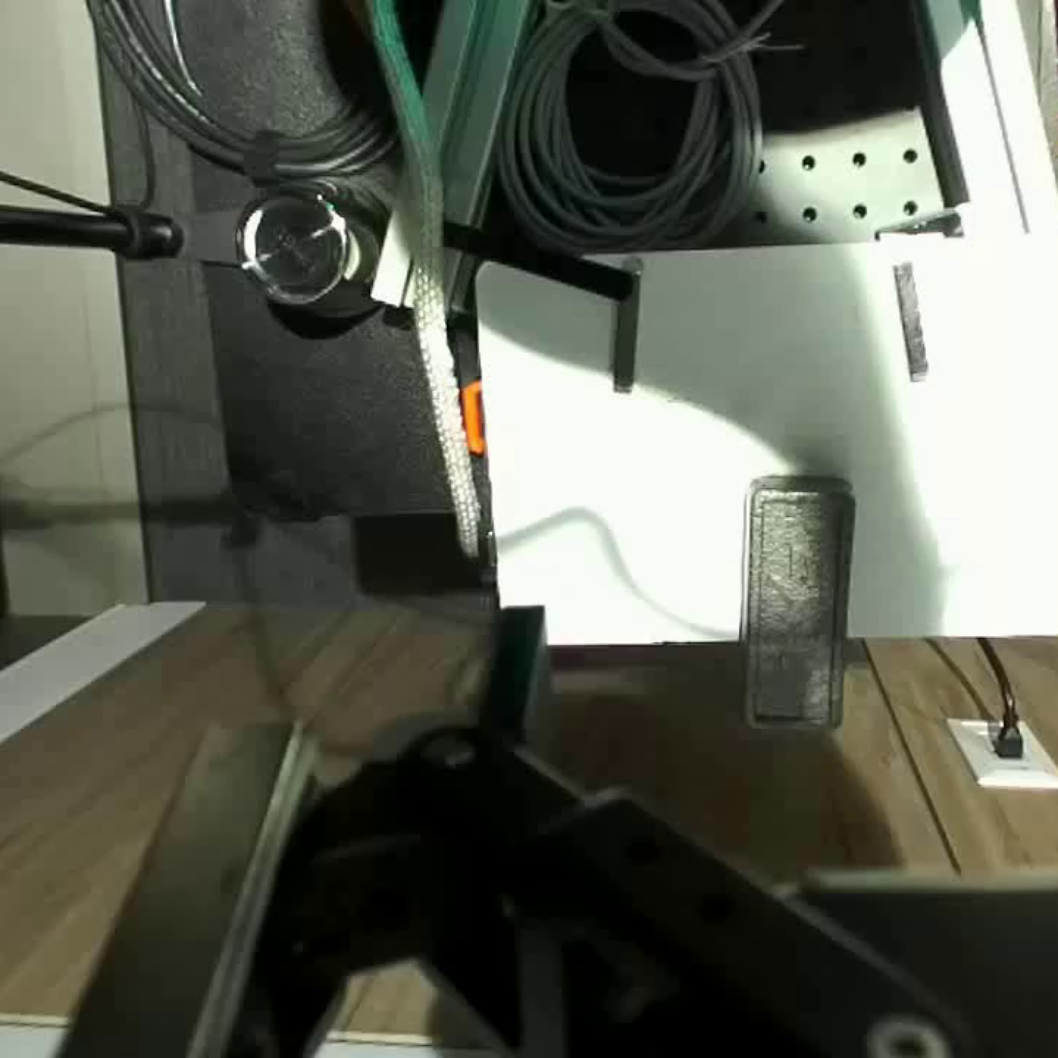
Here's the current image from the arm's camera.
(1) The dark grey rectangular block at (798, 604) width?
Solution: around 5 cm
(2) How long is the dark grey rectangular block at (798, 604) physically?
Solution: around 13 cm
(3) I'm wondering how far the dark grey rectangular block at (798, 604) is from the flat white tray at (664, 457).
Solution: around 10 cm
